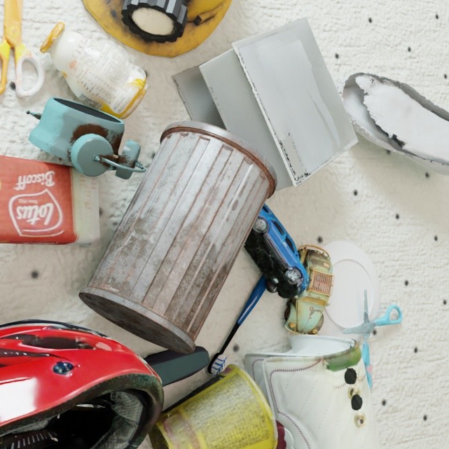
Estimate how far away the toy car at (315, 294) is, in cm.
76.8
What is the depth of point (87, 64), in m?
0.615
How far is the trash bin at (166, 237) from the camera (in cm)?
64.2
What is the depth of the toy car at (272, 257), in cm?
73.2
